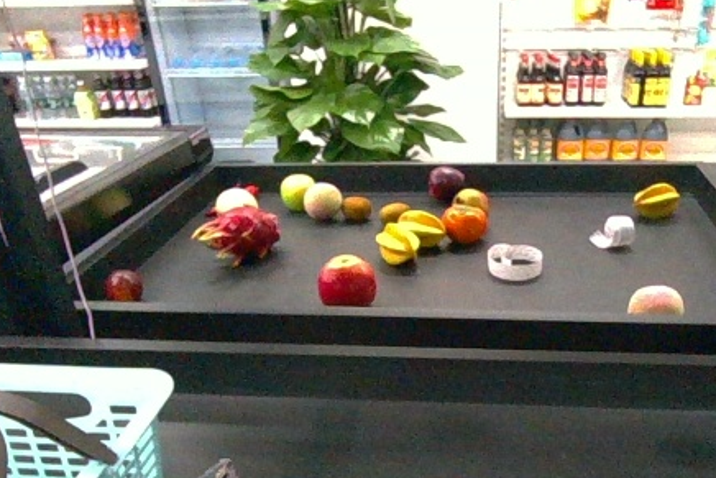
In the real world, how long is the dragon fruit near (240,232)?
about 13.2 cm
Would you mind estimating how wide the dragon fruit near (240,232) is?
about 9.1 cm
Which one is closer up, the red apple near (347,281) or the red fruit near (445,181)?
the red apple
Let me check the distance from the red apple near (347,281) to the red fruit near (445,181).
about 51.0 cm
